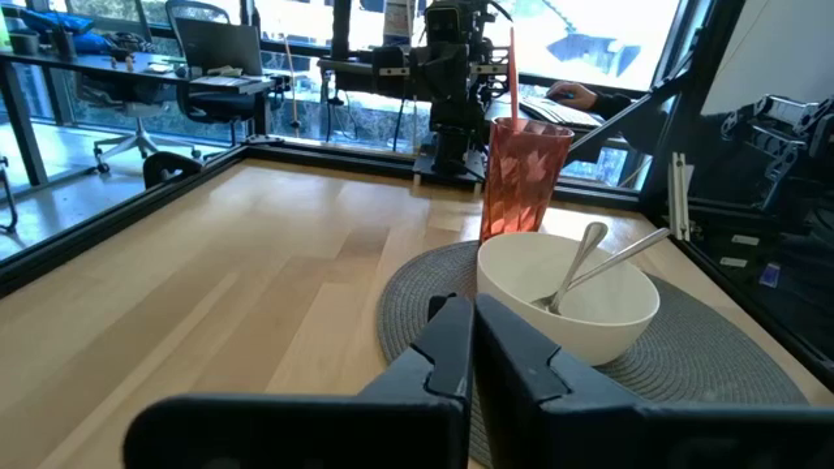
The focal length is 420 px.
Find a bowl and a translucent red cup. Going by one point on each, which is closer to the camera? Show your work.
Bowl: at (609, 306), depth ~ 39.5 cm
Translucent red cup: at (528, 147), depth ~ 45.7 cm
Comparison: 39.5 < 45.7
Answer: bowl
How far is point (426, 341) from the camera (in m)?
0.075
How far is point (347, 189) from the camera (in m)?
0.662
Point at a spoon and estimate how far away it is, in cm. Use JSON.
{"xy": [597, 228], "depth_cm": 41.5}
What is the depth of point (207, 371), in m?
0.299
